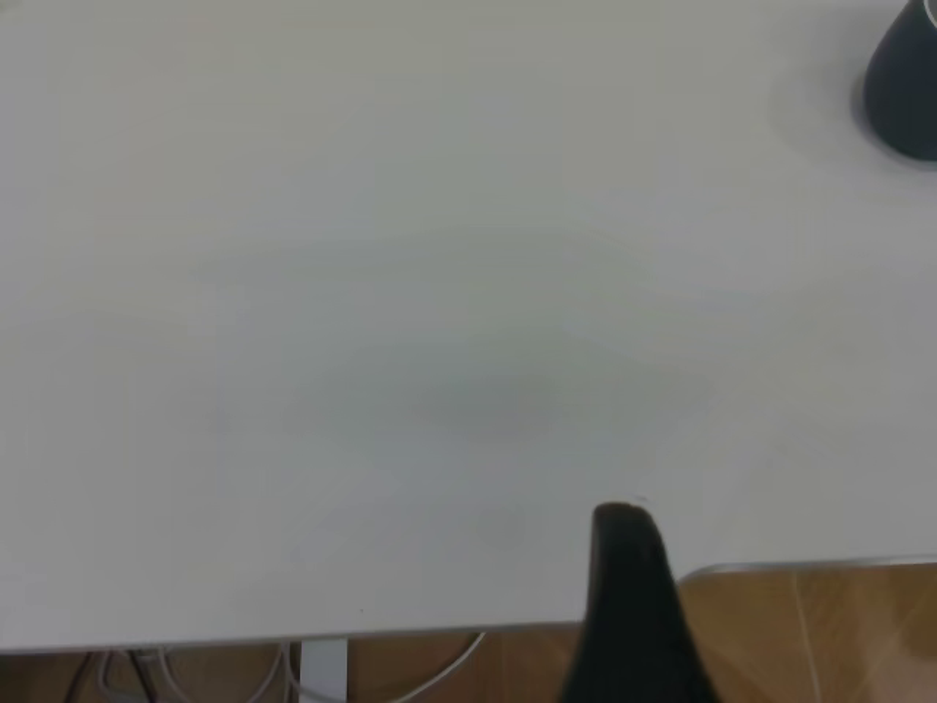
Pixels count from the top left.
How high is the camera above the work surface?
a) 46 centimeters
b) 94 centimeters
a
